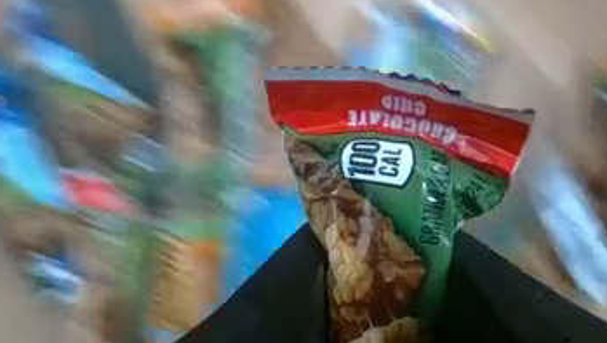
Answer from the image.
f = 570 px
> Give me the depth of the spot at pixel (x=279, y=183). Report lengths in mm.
173 mm
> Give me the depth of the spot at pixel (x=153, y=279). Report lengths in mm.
198 mm
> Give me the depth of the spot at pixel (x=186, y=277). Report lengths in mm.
189 mm
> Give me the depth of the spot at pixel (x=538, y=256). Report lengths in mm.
132 mm
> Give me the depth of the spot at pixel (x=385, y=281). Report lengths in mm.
83 mm
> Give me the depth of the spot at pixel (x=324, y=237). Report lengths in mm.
87 mm
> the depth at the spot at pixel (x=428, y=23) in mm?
169 mm
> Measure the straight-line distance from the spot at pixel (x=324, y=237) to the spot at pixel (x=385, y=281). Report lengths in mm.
11 mm
